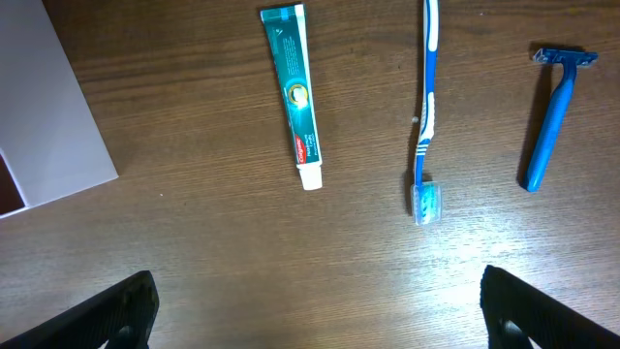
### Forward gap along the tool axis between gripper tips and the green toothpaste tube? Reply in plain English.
Approximately 20.2 cm.

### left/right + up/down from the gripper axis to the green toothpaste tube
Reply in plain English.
Jog 2.0 cm left and 7.9 cm up.

